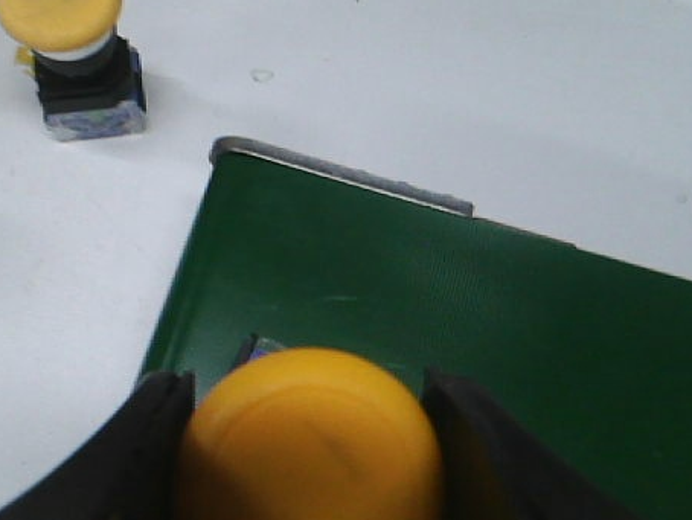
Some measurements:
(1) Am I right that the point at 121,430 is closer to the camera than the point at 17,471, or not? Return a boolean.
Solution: True
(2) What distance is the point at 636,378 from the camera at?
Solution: 21.7 cm
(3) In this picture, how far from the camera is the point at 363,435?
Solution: 10.5 cm
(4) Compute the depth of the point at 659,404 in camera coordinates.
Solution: 21.6 cm
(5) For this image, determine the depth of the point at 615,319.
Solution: 22.1 cm
